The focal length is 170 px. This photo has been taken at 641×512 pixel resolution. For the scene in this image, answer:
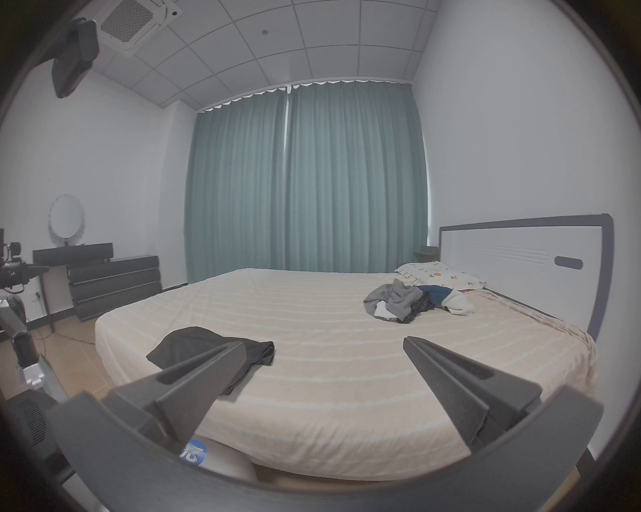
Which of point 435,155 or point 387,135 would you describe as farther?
point 387,135

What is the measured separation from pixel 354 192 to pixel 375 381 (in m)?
1.815

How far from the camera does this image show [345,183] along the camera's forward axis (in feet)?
6.009

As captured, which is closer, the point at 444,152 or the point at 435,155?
the point at 444,152

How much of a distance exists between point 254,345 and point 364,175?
6.238 ft

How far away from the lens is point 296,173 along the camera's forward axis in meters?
1.897

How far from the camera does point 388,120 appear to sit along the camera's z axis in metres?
1.672

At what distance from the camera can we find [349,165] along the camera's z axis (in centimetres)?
180.2

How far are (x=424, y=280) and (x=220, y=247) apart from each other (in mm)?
2327

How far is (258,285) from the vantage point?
115.3 cm

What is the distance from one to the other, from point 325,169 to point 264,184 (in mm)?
752

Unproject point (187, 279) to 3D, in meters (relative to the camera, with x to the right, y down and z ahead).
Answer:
(-2.074, 0.358, 2.288)

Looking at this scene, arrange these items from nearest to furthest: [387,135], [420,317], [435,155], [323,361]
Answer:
[323,361] → [420,317] → [435,155] → [387,135]

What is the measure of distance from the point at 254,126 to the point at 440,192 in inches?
94.53

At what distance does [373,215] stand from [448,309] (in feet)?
4.495

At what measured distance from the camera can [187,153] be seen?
79.18 inches

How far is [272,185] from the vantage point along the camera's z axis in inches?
76.95

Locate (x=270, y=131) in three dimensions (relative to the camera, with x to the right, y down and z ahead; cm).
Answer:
(-63.3, -159.7, 187.5)

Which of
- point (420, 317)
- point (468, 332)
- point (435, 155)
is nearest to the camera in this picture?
point (468, 332)

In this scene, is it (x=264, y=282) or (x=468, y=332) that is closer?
(x=468, y=332)

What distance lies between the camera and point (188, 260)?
88.27 inches

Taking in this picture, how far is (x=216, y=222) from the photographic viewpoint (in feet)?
6.923

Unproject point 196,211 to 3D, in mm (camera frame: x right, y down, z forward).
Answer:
(-1798, -654, 2139)
